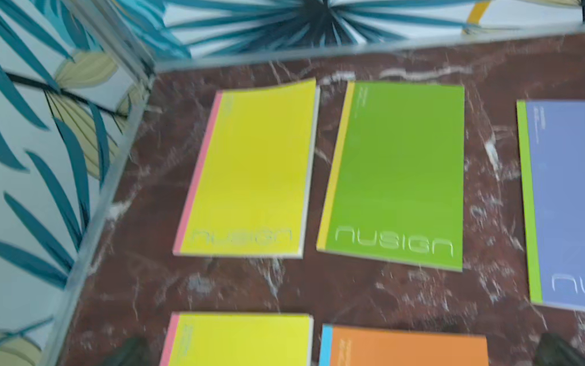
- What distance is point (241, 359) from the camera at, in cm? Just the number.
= 39.8
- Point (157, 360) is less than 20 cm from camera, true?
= Nope
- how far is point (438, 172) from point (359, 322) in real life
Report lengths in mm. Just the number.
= 169
